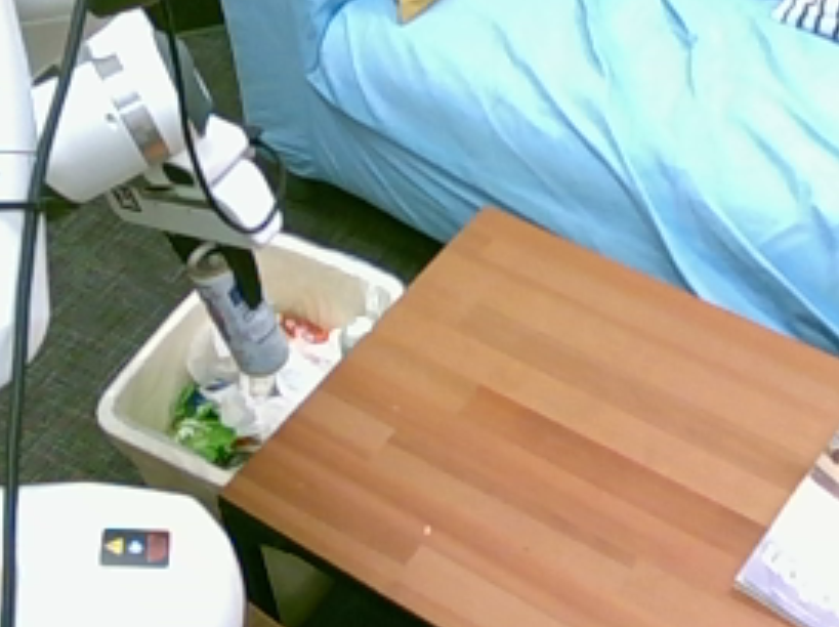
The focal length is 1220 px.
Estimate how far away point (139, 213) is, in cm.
115.8
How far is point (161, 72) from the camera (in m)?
0.928
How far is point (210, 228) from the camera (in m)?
1.105
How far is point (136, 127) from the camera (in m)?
0.927
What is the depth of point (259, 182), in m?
1.068
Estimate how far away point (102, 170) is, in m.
0.931
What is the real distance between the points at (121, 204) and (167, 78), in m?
0.269
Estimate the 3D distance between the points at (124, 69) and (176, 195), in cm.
19.4
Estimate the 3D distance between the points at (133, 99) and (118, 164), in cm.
5.2
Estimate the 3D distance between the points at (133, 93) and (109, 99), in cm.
1.9
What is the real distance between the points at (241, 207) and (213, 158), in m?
0.049
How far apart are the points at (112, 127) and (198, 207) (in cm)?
18.0
